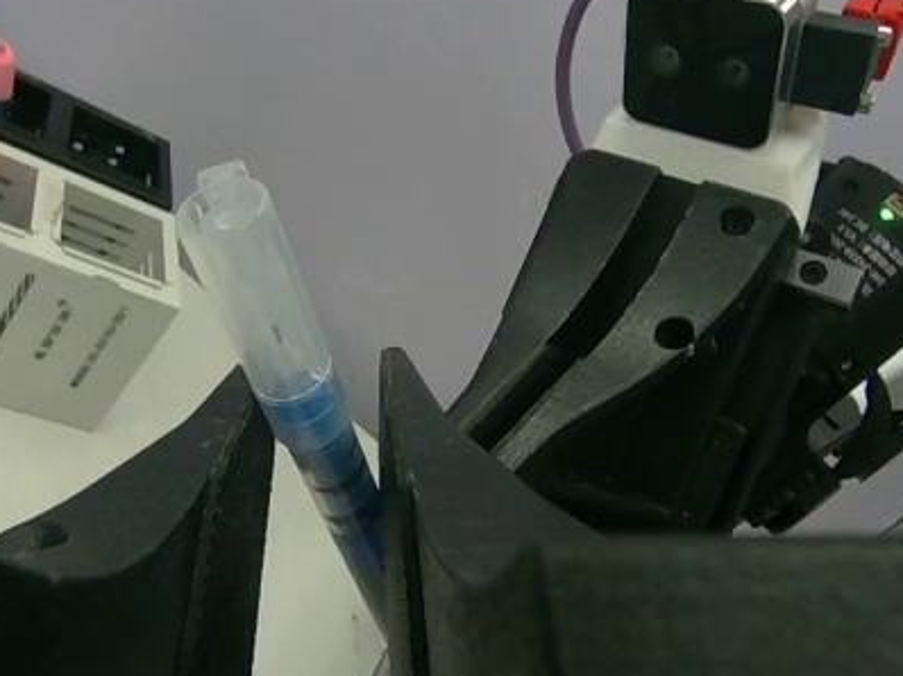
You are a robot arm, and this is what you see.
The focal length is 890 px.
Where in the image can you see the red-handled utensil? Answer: no red-handled utensil in view
